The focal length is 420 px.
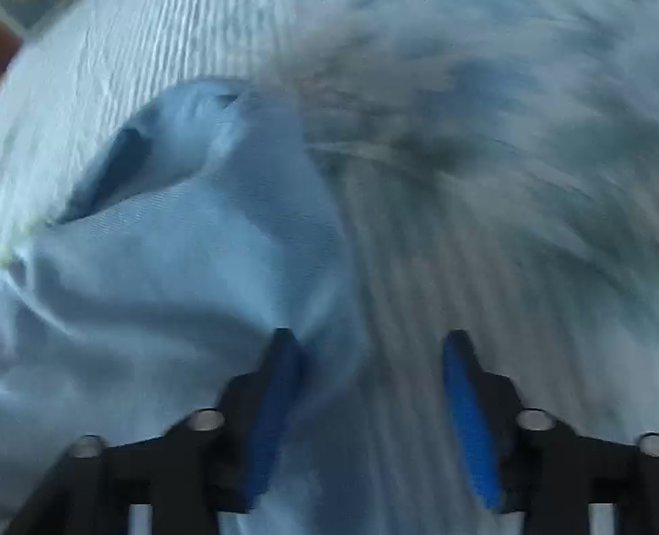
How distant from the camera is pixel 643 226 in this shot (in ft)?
0.40

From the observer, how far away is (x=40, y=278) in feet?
0.57

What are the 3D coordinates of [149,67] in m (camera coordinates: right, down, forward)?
(-0.150, -0.156, 0.287)

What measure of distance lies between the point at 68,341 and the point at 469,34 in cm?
25.5

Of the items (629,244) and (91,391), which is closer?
(629,244)

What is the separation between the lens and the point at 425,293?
0.15 metres

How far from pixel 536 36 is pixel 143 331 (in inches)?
8.94

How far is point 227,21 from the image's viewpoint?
0.863 ft

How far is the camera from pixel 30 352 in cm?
18.6

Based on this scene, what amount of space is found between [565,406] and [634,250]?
6.2 centimetres

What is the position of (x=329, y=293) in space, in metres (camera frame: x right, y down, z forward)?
(0.000, 0.009, 0.148)

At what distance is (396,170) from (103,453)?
0.15m

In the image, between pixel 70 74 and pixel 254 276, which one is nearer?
pixel 254 276

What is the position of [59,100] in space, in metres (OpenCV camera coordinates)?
(-0.298, -0.169, 0.354)

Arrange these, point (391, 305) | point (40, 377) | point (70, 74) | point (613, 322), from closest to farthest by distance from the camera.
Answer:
1. point (613, 322)
2. point (391, 305)
3. point (40, 377)
4. point (70, 74)

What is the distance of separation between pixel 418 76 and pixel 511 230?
3.54 inches

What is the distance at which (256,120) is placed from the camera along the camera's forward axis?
0.511 ft

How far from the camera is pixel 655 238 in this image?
11.9cm

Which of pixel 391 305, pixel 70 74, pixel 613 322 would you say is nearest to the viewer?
pixel 613 322

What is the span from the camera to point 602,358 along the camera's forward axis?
4.70 inches

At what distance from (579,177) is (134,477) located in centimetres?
17.0

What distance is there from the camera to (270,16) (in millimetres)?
244
